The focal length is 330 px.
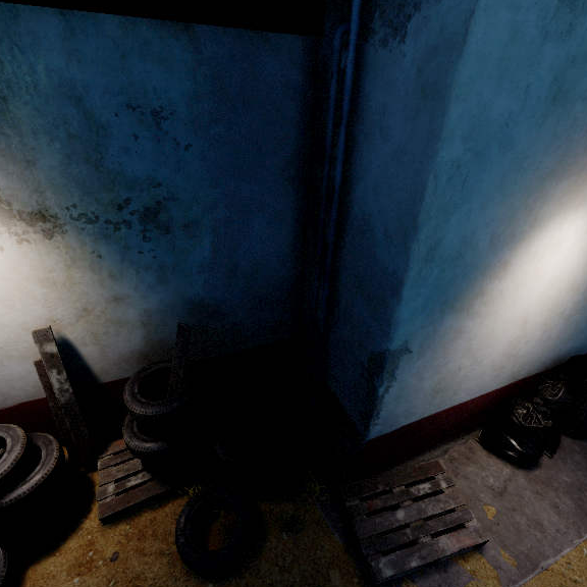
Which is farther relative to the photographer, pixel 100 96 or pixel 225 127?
pixel 225 127

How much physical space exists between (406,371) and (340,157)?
1.83 meters

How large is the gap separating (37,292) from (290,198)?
2.43 metres

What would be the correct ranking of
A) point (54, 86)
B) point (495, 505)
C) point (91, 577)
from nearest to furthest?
point (54, 86), point (91, 577), point (495, 505)

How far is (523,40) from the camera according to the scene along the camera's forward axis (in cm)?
159

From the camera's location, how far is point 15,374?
3165 mm

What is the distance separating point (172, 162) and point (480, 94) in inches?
88.2

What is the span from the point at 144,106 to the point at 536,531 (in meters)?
5.25

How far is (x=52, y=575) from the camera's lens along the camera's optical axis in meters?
2.87

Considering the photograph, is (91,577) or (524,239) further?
(91,577)

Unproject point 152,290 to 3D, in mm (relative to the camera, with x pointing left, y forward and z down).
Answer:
(1390, 3247, -30)

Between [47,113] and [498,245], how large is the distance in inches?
131

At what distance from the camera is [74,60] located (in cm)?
219

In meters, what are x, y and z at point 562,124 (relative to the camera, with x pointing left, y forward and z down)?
(-1.66, 1.98, -1.05)

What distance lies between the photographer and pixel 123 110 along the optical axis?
2.43 metres

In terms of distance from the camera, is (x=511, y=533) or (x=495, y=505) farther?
(x=495, y=505)

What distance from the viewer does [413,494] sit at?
3.37 m

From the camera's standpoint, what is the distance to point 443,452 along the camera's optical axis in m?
3.91

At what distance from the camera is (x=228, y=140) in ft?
9.17

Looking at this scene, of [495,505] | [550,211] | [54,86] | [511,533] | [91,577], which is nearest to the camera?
[54,86]

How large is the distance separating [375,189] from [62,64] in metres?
2.26

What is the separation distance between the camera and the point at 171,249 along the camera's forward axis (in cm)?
310

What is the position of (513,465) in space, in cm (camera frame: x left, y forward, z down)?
(-259, 381, 202)
